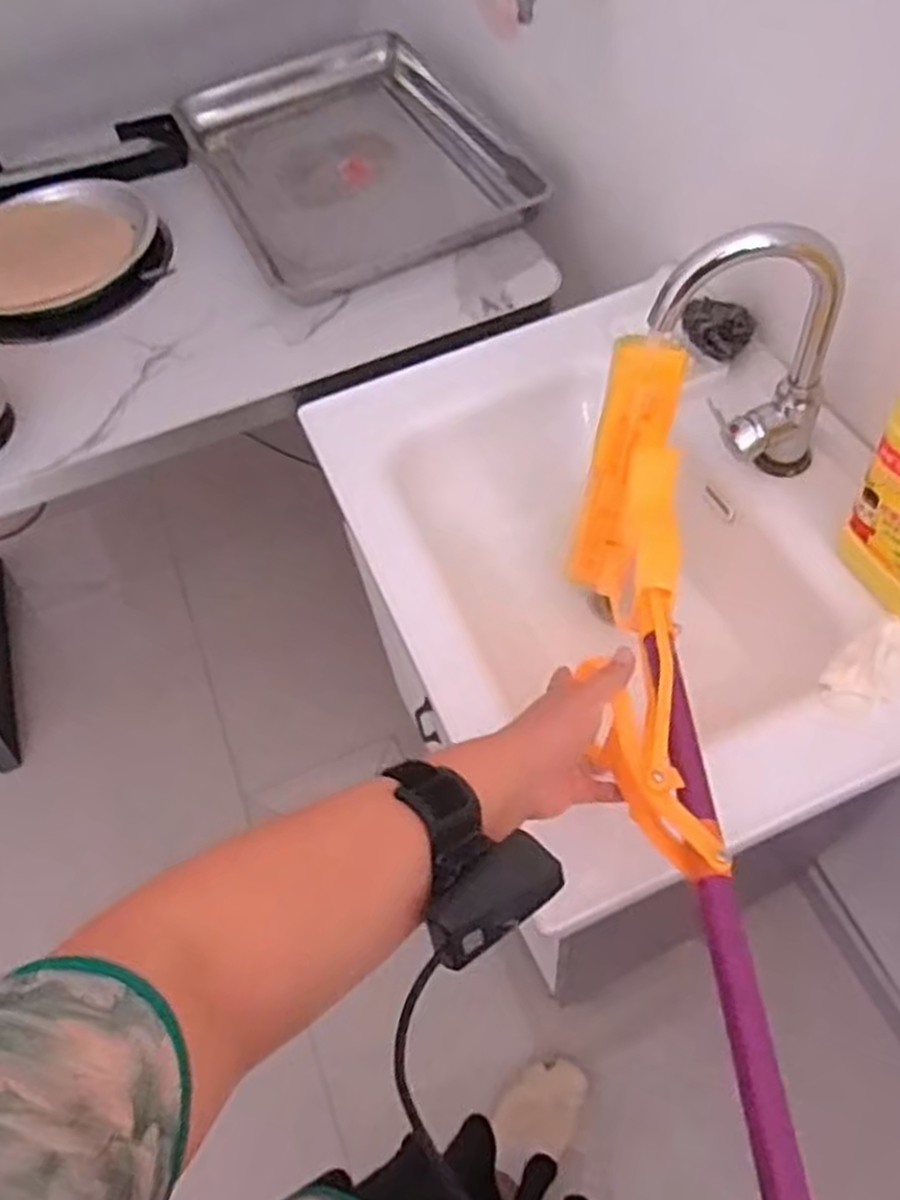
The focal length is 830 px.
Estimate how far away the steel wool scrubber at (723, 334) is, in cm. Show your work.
Edge pixels: (683, 311), (749, 343)
Physical span ≈ 7.6 cm
Span in the image = sqrt((749 - 683)^2 + (343 - 311)^2) = 73 px
Depth = focal length * physical span / span in the image = 830 * 7.6 / 73 = 86.4 cm
